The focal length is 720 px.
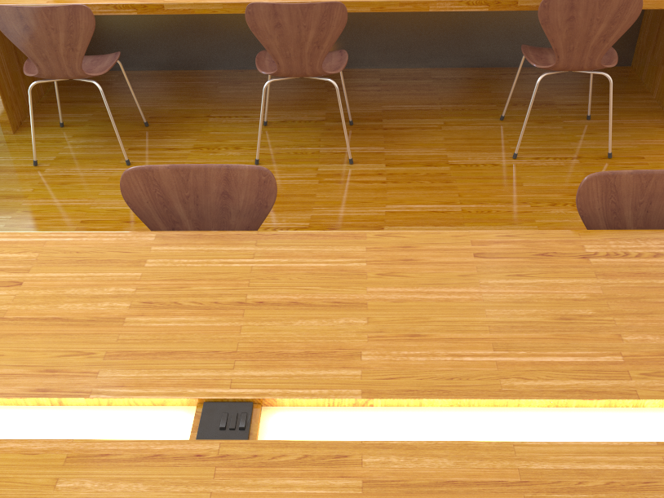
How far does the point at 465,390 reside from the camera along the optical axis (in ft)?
4.27

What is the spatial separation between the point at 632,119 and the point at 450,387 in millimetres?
2572

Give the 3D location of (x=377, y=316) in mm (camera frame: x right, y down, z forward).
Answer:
(92, 138, 1467)

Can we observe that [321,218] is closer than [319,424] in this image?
No

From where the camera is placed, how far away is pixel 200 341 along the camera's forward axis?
1.42 metres

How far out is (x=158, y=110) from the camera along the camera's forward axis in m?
3.60

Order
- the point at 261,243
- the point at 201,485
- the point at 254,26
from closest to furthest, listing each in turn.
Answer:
1. the point at 201,485
2. the point at 261,243
3. the point at 254,26

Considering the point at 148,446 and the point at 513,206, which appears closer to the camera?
the point at 148,446

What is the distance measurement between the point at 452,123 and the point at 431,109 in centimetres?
17

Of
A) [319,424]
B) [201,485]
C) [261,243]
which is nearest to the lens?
[201,485]

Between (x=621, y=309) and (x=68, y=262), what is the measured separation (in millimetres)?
1201

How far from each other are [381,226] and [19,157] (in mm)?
1688

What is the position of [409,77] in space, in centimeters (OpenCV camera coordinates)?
(41, -91, 385)

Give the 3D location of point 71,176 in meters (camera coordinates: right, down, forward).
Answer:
(-1.11, -0.31, 3.11)

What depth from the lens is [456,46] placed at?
386 cm

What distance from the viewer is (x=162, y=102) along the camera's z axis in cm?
367

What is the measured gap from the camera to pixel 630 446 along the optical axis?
47.1 inches

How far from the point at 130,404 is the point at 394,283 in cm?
59

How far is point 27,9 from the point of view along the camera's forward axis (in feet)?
9.07

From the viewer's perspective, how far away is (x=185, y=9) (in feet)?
10.0

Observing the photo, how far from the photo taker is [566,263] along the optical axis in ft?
5.22

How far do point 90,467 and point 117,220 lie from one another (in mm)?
1768

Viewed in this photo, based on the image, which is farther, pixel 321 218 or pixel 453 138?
pixel 453 138
